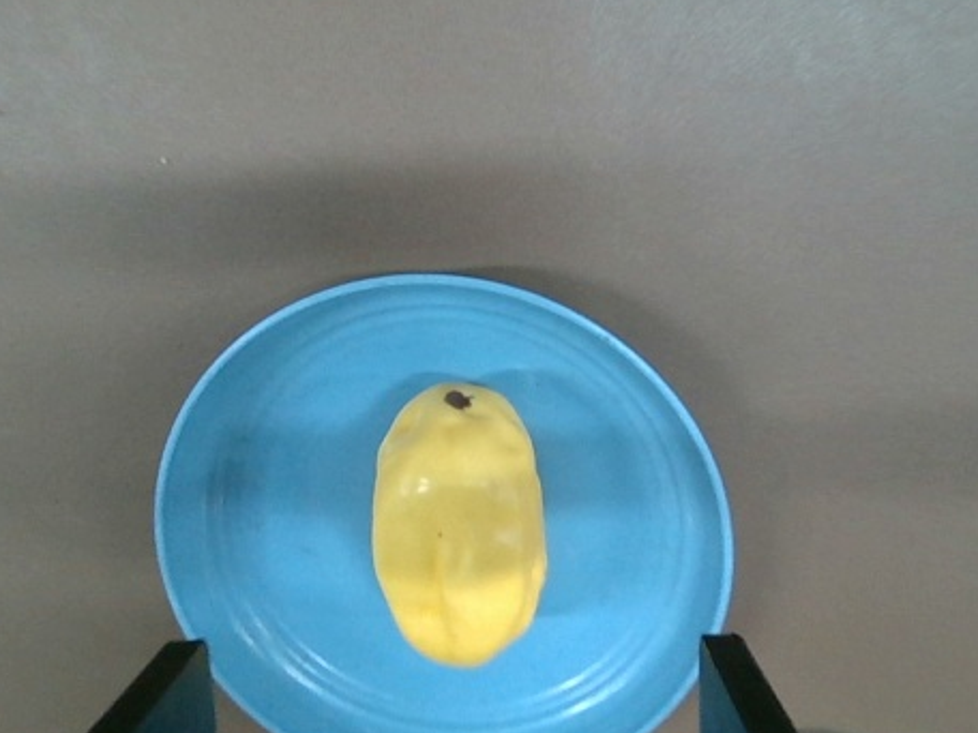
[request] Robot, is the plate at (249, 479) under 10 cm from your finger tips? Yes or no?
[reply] no
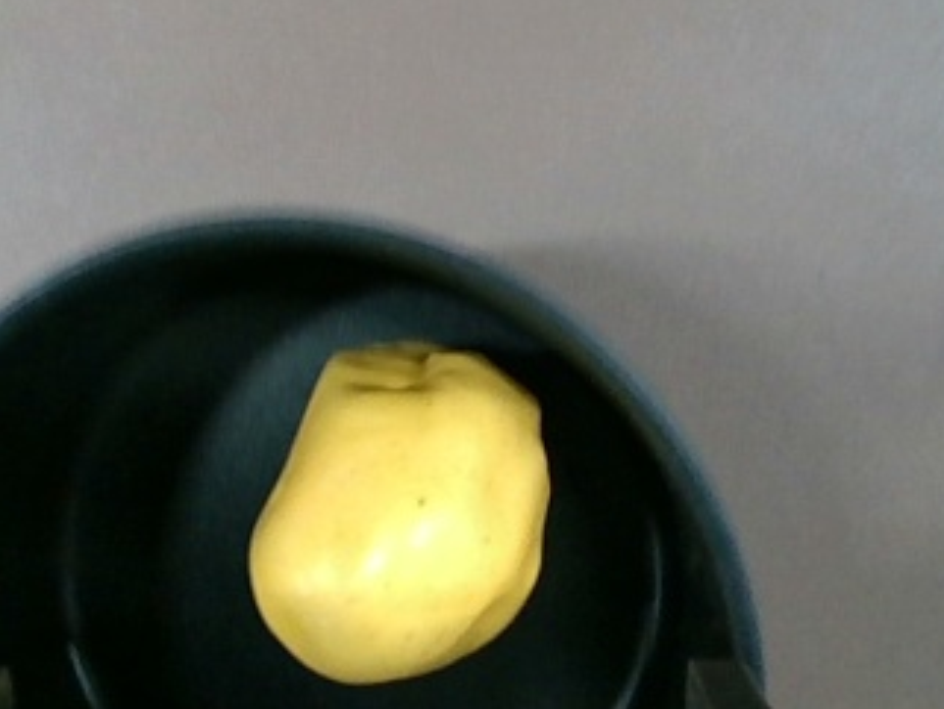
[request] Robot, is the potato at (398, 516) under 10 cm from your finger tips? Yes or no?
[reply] yes
